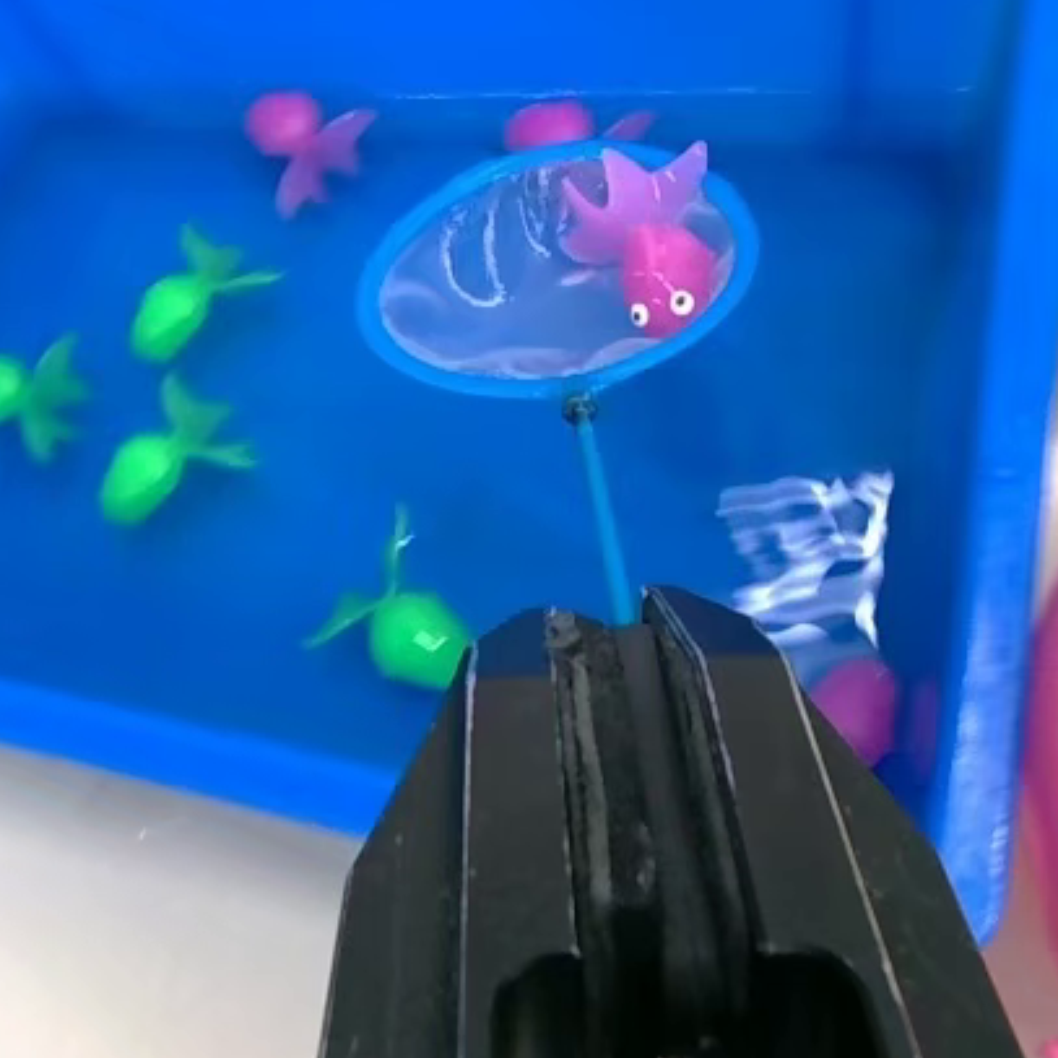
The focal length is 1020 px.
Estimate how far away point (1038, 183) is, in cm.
16.2
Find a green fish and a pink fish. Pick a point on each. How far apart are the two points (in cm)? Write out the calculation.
Green fish: at (172, 315), depth ≈ 25.1 cm
Pink fish: at (669, 266), depth ≈ 19.3 cm
Difference across the image ≈ 11.7 cm
Depth difference = 25.1 - 19.3 = 5.8 cm
Total distance = √(difference across the image² + depth difference²) = √(11.7² + 5.8²) = 13.1 cm
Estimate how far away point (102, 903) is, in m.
0.228
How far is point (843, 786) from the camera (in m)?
0.064
